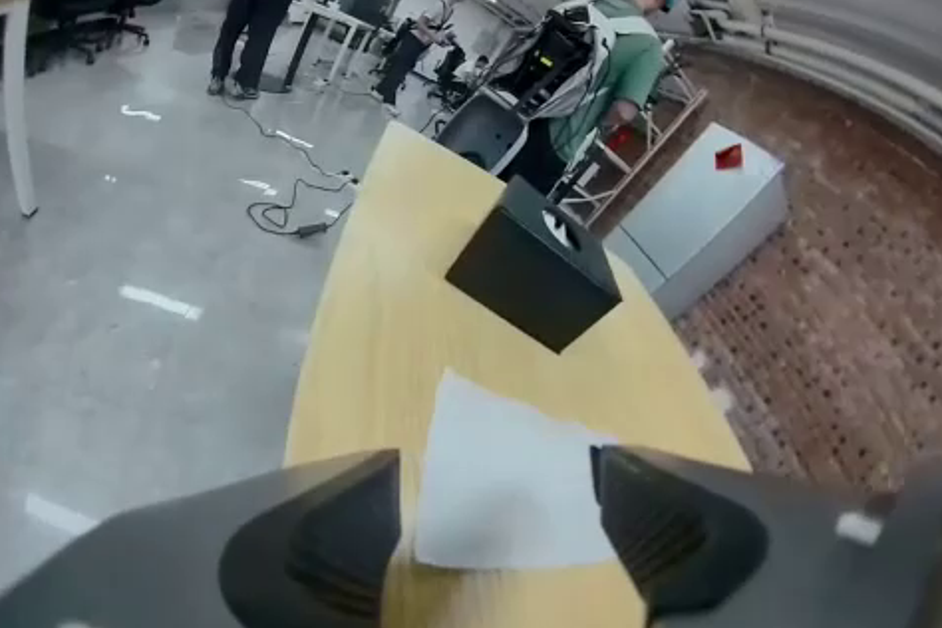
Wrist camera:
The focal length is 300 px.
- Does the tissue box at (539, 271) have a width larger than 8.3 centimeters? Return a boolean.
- True
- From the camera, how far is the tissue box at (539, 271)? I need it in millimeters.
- ~211 millimeters
